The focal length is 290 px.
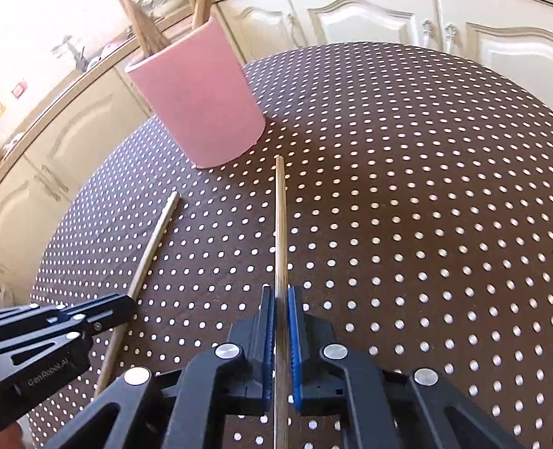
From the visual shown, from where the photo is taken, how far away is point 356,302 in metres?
0.135

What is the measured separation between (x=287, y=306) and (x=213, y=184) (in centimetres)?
14.0

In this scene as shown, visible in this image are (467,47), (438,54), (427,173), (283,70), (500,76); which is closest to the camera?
(427,173)

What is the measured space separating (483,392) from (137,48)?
109.7cm

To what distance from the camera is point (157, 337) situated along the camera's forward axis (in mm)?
162

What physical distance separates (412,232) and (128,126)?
1.017 metres

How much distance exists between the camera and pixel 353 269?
0.478 feet

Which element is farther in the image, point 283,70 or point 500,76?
point 283,70

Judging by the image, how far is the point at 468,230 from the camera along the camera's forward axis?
132 mm

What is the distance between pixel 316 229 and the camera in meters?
0.169

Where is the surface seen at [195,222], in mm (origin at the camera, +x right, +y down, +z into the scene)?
(-60, -1, 209)

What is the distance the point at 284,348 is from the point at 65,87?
157.3 centimetres

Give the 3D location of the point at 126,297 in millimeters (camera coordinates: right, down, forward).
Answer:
(-102, 49, 176)

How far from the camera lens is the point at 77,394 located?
0.153m

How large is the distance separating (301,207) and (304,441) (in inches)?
5.22

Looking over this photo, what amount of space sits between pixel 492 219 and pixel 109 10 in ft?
5.678

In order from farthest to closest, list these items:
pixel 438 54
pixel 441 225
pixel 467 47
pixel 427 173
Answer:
pixel 467 47 → pixel 438 54 → pixel 427 173 → pixel 441 225

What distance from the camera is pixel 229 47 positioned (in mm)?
195

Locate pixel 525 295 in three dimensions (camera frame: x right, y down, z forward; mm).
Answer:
(120, 35, 100)

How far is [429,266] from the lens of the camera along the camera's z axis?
13.0 centimetres

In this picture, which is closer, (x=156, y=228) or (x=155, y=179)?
(x=156, y=228)

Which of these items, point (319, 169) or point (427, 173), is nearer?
point (427, 173)

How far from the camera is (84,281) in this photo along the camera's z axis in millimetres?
222
